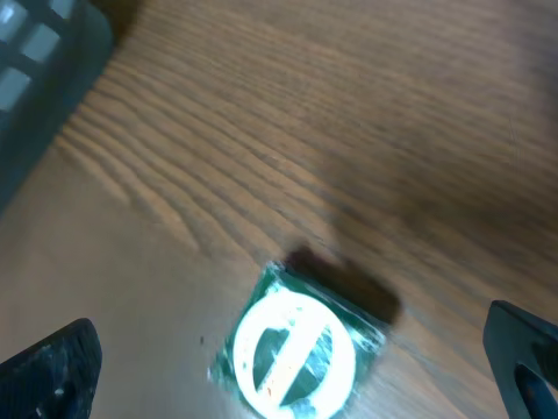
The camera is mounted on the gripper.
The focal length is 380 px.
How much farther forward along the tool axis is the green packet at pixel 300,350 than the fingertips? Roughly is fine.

5cm.

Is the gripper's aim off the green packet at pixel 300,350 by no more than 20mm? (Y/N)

N.

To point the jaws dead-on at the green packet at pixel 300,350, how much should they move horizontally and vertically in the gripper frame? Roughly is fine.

Right by 1cm, down by 5cm.

